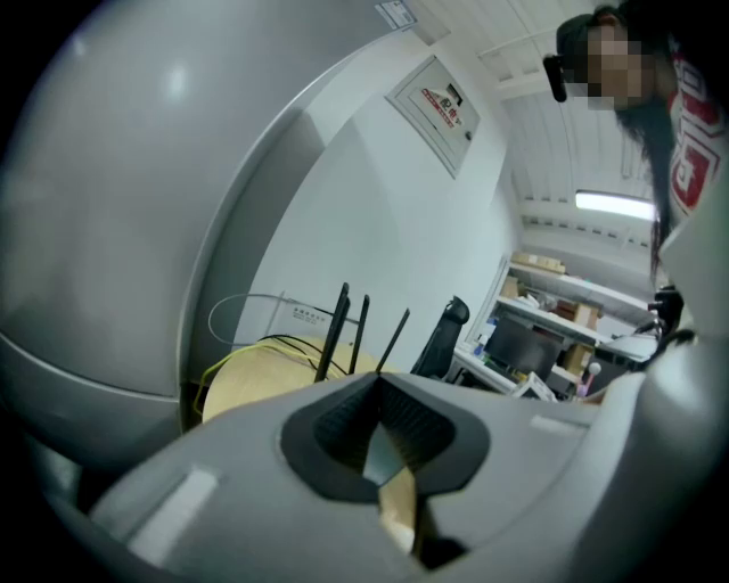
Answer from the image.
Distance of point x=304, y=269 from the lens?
497 mm.
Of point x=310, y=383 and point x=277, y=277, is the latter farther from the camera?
Yep.
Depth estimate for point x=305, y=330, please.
538 mm.
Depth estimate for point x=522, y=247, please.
1917 mm.
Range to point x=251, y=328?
459 mm.
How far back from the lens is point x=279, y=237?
439 mm.
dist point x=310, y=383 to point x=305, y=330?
244 mm.
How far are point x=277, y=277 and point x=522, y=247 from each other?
2870 mm.
